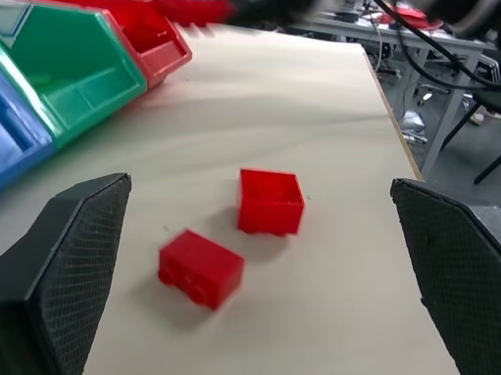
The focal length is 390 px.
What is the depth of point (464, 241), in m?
0.071
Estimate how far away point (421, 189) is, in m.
0.087
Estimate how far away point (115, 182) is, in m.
0.091
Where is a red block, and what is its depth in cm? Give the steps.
Pixel: (199, 266)
Opposite edges: (161, 249), (235, 288)
Size in pixels = sqrt((235 - 161)**2 + (288 - 249)**2) = 84 px
Real size ~ 3.5 cm
Distance = focal length * real size / size in pixels = 390 * 3.5 / 84 = 16.2 cm
